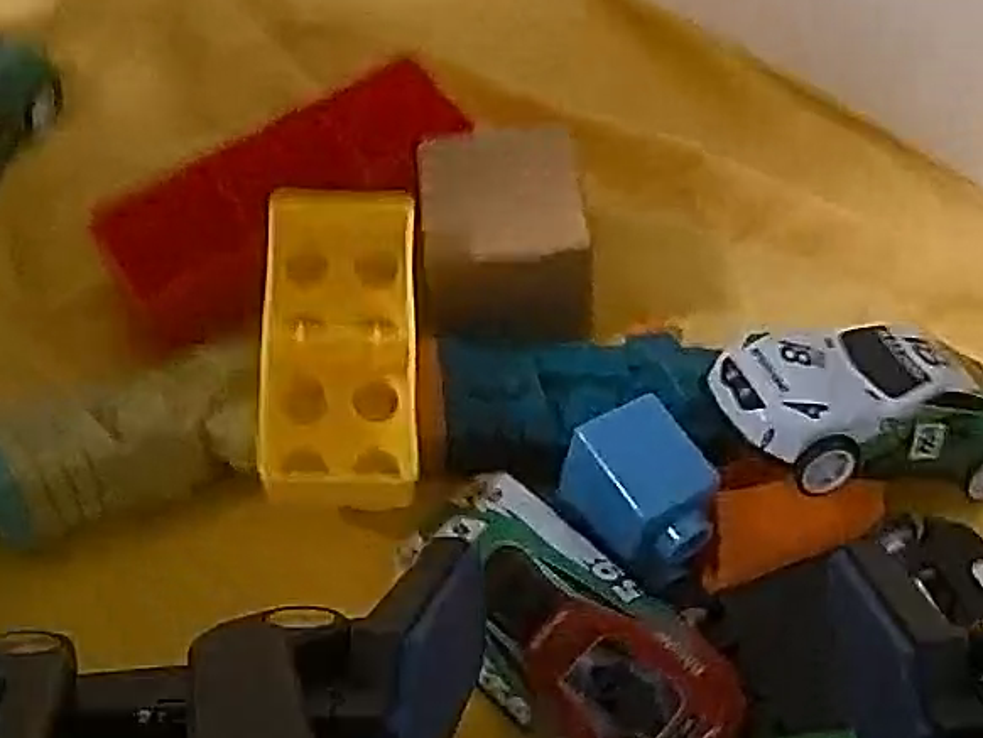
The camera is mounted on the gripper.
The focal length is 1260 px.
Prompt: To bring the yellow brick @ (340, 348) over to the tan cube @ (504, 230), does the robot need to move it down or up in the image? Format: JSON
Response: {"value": "up"}

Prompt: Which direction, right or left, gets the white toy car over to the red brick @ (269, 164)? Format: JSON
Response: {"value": "left"}

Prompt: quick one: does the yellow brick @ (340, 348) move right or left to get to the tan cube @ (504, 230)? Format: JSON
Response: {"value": "right"}

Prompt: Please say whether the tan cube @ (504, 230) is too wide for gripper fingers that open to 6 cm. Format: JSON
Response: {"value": false}

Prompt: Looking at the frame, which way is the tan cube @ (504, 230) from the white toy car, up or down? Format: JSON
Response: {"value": "up"}

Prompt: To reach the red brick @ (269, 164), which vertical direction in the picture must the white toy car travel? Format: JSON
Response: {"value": "up"}

